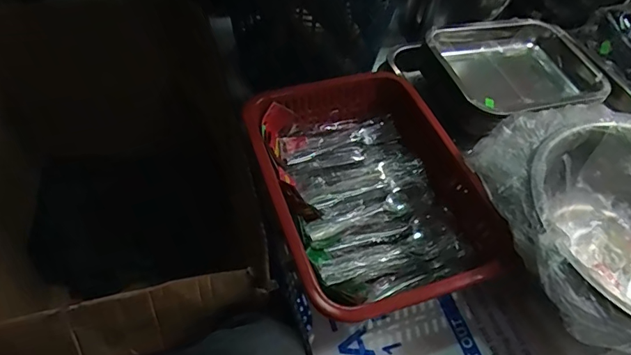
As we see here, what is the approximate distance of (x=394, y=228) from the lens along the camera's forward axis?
24.03 inches

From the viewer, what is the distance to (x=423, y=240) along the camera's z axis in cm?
58.7

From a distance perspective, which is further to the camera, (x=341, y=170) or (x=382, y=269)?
(x=341, y=170)

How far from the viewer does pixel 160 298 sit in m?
0.560

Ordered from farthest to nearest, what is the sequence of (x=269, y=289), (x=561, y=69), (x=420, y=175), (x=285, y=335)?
1. (x=561, y=69)
2. (x=420, y=175)
3. (x=269, y=289)
4. (x=285, y=335)

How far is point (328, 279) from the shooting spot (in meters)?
0.534

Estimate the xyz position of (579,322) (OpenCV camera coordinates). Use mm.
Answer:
(250, 137, 437)

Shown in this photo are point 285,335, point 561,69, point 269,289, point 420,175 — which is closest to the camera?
point 285,335

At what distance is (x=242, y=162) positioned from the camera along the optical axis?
108.6 cm

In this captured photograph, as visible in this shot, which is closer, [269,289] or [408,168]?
[269,289]

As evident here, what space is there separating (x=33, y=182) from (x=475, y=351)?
1.081 metres

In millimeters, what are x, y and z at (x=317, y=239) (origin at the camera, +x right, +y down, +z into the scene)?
(2, 77, 581)

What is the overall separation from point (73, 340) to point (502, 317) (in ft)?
1.690

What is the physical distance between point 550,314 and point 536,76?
579 mm

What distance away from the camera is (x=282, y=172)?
0.634 meters

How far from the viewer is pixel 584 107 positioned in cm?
60.6

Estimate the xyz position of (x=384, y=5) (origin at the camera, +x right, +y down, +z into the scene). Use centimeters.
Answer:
(9.2, -22.9, 61.7)

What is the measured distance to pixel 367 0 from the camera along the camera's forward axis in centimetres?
60.0

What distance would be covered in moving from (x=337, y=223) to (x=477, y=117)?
24.8cm

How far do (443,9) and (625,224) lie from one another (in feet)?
1.560

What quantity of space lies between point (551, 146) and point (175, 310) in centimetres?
49.6

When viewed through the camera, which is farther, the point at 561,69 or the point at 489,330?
the point at 561,69

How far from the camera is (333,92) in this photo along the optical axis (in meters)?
0.700
